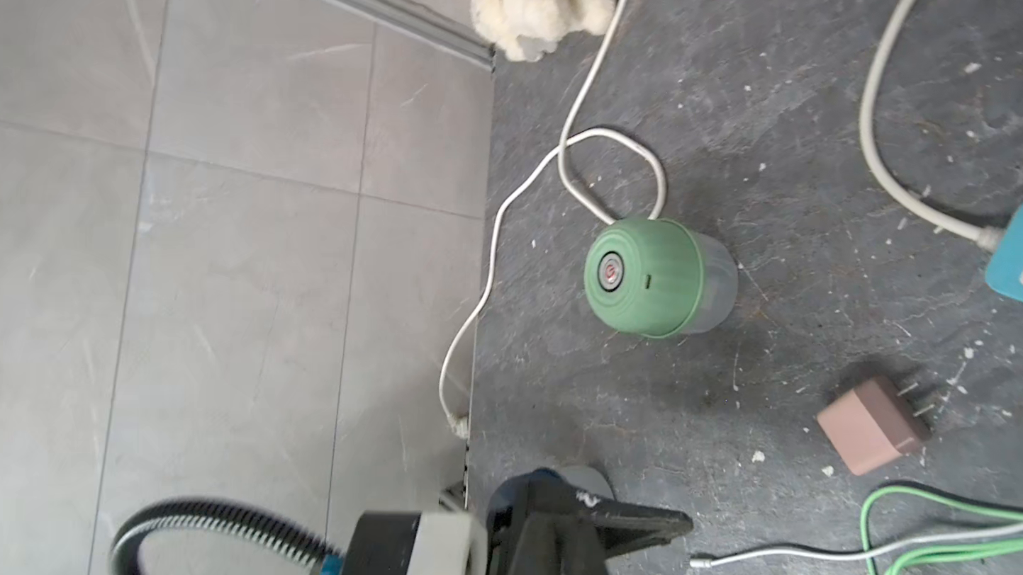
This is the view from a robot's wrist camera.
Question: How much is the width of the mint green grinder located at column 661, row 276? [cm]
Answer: ~8.4 cm

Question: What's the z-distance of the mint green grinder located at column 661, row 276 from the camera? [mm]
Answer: ~334 mm

